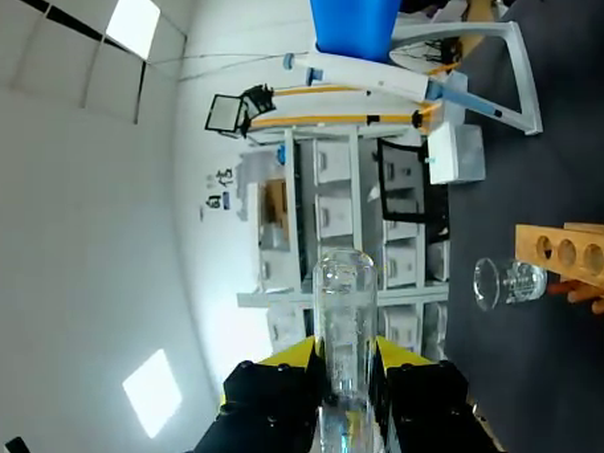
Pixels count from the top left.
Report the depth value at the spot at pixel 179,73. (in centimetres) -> 240.8 centimetres
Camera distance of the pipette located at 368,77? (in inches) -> 9.2 inches
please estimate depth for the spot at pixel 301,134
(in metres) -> 2.036 metres
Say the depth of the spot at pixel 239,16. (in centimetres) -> 225.4 centimetres
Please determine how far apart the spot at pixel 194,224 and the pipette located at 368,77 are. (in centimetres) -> 252.8 centimetres
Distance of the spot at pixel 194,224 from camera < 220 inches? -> yep
